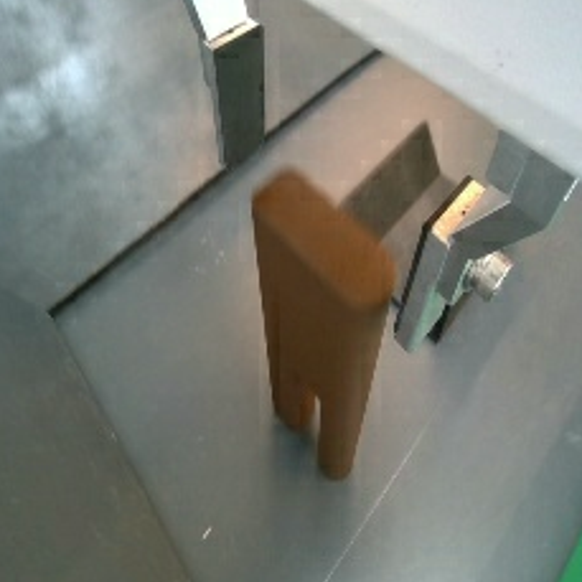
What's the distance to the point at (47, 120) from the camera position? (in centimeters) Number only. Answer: 31.4
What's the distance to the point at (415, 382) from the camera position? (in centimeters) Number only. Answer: 28.9
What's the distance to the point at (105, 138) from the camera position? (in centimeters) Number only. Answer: 33.3
